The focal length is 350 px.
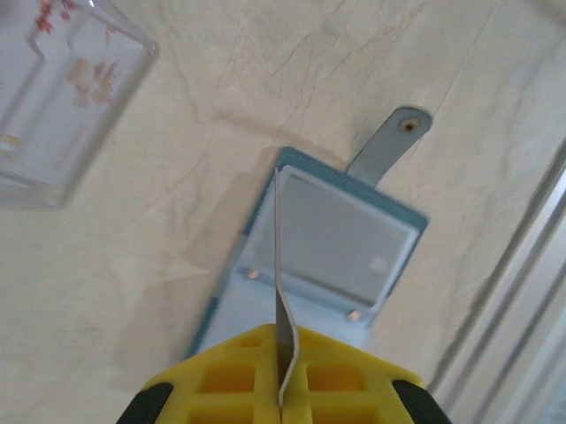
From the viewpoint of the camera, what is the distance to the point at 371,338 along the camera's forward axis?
0.233m

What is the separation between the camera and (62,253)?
19.4 centimetres

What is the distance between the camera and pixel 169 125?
19.1 centimetres

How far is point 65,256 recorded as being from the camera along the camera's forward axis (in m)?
0.195

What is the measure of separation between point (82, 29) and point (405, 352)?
265 millimetres

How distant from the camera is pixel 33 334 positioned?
0.653ft

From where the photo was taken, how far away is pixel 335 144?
207 millimetres

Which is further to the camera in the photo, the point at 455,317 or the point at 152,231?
the point at 455,317

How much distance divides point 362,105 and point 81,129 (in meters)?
0.156

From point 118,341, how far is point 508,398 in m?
0.279

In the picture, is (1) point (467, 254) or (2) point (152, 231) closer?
(2) point (152, 231)

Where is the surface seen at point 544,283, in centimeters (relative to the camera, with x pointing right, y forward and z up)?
(18.9, 24.3, -5.0)

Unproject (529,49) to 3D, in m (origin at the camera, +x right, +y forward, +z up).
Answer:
(0.157, 0.215, 0.102)

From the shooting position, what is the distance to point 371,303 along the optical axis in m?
0.218

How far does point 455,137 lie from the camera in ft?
0.713

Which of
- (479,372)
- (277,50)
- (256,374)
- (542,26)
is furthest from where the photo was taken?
(479,372)

